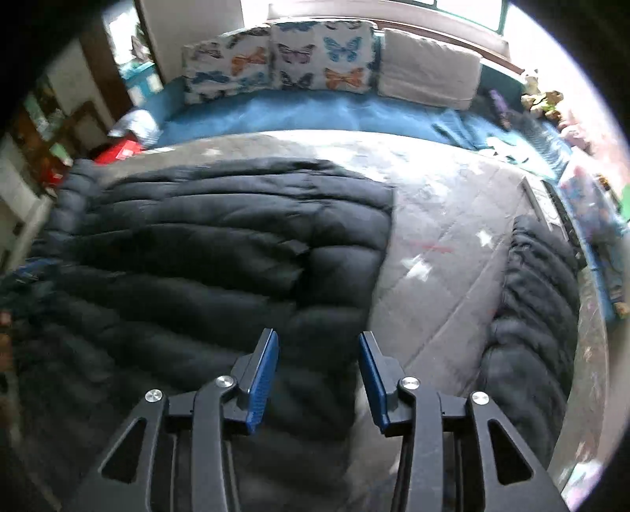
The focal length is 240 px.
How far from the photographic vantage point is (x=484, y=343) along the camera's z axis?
0.168 meters

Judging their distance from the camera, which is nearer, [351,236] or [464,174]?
[351,236]

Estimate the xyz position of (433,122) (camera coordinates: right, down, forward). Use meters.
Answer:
(0.552, -0.701, 0.876)

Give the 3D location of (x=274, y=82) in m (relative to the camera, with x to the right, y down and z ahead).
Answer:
(-0.247, -1.148, 1.122)

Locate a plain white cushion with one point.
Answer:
(429, 67)

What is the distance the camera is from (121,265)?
0.178 metres

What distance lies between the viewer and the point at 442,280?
199 mm

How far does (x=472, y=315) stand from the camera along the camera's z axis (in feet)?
0.597

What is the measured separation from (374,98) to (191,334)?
1.342 metres

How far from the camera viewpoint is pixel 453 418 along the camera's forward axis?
0.204 feet

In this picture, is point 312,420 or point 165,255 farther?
point 165,255

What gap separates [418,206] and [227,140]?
0.998 feet

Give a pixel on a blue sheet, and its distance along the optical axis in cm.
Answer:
[299,114], 92.9 cm

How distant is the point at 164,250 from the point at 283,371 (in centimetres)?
13.7

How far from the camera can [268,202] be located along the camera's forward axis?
0.185 meters

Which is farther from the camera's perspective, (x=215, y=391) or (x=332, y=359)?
(x=332, y=359)

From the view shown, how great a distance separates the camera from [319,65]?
994 millimetres

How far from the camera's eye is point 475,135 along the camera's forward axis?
0.826 metres

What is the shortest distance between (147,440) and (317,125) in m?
1.057
